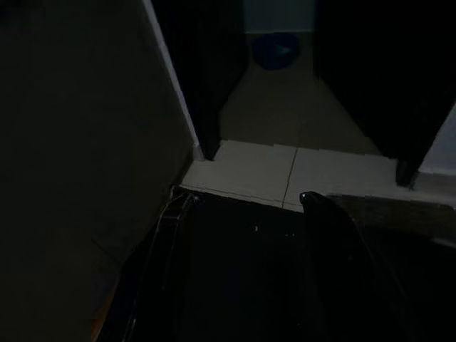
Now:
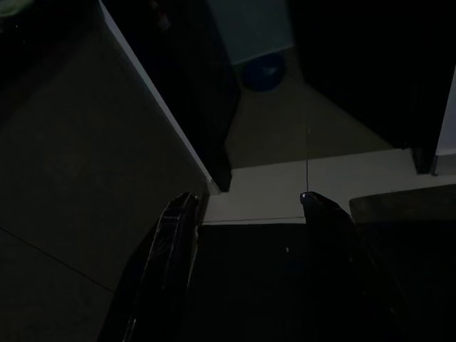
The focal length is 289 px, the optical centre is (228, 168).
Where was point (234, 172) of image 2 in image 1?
[223, 143]
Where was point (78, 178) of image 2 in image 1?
[65, 110]
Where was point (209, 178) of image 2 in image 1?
[197, 143]
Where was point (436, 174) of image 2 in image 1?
[413, 189]
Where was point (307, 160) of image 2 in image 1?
[297, 148]
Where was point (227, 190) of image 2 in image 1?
[212, 159]
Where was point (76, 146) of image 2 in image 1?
[68, 76]
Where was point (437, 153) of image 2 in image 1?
[420, 170]
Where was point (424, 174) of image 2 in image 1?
[402, 186]
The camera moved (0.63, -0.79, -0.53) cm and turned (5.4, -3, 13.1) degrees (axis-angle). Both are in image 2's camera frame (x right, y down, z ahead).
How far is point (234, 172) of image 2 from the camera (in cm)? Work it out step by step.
Match in image 1: (223, 143)
Lens distortion: small
Corrected for the turn = (223, 143) rotated by (-5.4, 3, -13.1) degrees = (236, 170)
Disparity in x = 236 − 234 = 2 px, too small to triangulate
Depth by eye ≈ 120.1 cm
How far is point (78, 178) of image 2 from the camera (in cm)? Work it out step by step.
Match in image 1: (65, 110)
Lens distortion: small
Corrected for the turn = (65, 110) rotated by (-5.4, 3, -13.1) degrees = (80, 174)
Disparity in y = 174 − 178 = -4 px, too small to triangulate
Depth by eye ≈ 60.3 cm
